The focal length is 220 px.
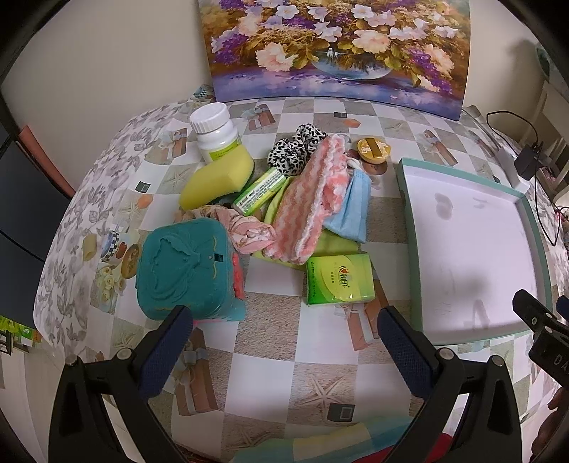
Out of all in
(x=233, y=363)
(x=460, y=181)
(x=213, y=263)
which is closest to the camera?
(x=213, y=263)

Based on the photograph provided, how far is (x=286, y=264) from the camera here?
0.777 feet

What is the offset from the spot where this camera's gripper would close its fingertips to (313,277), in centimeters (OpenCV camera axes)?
(2.8, -0.4, 7.2)

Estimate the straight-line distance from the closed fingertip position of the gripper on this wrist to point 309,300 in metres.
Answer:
0.072

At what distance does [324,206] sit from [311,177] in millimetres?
35

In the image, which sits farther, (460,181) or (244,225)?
(460,181)

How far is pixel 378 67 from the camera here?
312mm

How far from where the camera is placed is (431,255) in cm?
21.6

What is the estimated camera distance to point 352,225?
21.7 cm

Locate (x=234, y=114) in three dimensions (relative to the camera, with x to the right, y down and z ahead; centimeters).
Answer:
(-10.4, -27.4, 39.4)

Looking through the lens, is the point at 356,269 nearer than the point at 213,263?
No

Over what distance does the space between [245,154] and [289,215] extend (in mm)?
98

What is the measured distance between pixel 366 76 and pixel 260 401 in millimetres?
569

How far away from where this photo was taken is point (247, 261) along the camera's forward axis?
0.803 feet

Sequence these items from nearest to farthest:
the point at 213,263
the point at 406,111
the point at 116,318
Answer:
the point at 213,263 < the point at 116,318 < the point at 406,111

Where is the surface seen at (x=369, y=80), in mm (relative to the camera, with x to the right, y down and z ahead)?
(182, -349, 340)

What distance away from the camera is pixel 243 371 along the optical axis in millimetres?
190

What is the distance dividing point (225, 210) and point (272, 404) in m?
0.202

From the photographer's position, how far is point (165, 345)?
0.076m

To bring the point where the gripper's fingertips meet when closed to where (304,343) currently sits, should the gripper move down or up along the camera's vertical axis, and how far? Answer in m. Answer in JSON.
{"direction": "down", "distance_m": 0.062}

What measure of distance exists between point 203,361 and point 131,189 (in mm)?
301

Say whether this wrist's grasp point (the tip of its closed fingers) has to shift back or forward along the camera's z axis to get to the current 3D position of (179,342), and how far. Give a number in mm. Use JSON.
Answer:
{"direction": "back", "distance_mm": 43}

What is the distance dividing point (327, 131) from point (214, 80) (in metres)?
0.307

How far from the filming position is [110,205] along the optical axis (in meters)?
0.326

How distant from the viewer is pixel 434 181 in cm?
26.1

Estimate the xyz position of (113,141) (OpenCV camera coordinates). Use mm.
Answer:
(-533, -324, 469)
